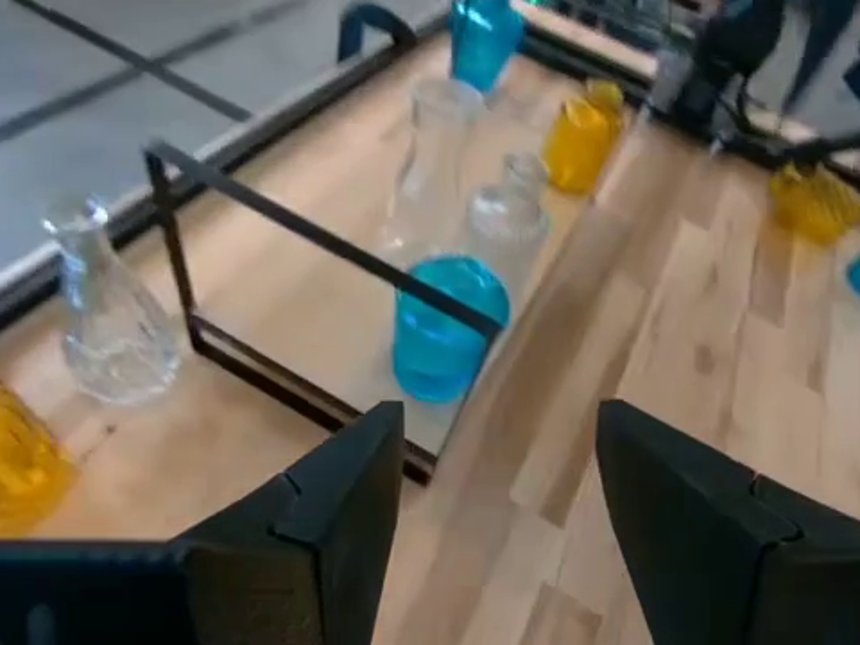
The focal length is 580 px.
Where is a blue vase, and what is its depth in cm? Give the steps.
Location: (473, 52)
Edge pixels: (452, 47), (516, 47)
Size in pixels = 516 − 452 = 64 px
Physical size ≈ 8.0 cm
Depth = focal length × physical size ÷ size in pixels = 580 × 8.0 ÷ 64 = 72.5 cm
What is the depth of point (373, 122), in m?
0.652
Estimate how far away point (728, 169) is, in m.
0.769
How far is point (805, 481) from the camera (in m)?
0.476
